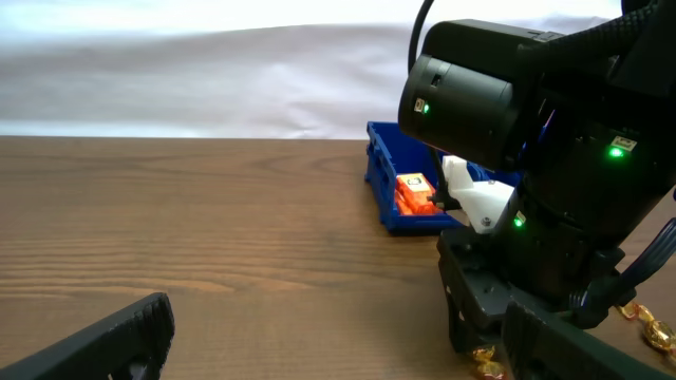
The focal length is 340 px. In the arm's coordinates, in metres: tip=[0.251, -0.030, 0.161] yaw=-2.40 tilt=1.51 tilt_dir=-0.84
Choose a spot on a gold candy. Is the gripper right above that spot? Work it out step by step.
Gold candy: at (650, 329)
Where the gripper would land: below the image
Error right in the image ≈ 0.278 m
Error up in the image ≈ 0.144 m
Image right, in the arm's axes = (cos(yaw), sin(yaw)) = (cos(-2.40), sin(-2.40)) = (-0.737, -0.675)
Image up, in the arm's axes = (-sin(yaw), cos(yaw)) = (0.675, -0.737)
Move = error right × image right + error up × image up = 0.278 × (-0.737, -0.675) + 0.144 × (0.675, -0.737) = (-0.108, -0.294) m
Target = tip + move = (0.251, -0.030) + (-0.108, -0.294) = (0.143, -0.324) m
Distance to move = √((-0.108)² + (-0.294)²) = 0.313 m
Lined up (within 0.02 m)? 0.313 ≥ 0.02, so no
